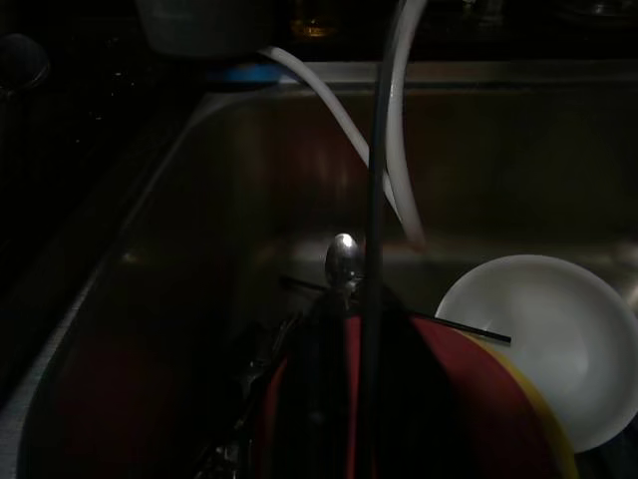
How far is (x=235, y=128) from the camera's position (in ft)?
1.017

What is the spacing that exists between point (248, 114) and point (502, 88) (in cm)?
19.7

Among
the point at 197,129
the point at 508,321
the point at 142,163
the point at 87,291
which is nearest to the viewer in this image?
the point at 87,291

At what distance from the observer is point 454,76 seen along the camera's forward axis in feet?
1.007

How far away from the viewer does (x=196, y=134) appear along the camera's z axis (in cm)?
27.7

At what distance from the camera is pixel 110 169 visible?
0.220 meters

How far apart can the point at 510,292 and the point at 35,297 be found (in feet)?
1.063

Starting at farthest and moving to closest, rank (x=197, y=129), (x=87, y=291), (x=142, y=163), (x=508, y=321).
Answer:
(x=508, y=321) > (x=197, y=129) > (x=142, y=163) > (x=87, y=291)

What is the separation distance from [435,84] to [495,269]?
15.9 cm

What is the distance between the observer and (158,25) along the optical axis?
0.289m

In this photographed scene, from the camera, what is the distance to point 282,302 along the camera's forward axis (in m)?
0.362

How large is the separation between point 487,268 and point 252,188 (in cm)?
21.1

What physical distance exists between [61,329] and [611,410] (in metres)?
0.329

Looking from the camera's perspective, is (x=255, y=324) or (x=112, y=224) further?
(x=255, y=324)

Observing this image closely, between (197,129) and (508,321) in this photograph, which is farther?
(508,321)

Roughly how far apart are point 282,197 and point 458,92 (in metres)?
0.171

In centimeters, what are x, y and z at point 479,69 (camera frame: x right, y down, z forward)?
(12.6, -12.5, 30.9)

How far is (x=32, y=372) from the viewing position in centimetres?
14.0

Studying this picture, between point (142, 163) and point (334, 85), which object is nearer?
point (142, 163)

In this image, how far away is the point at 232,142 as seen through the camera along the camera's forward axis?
311 mm

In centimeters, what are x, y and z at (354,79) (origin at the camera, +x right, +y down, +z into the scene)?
(2.8, -11.7, 30.9)

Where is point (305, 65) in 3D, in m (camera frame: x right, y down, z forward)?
(-0.009, -0.127, 0.306)

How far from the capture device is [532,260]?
32.5 centimetres
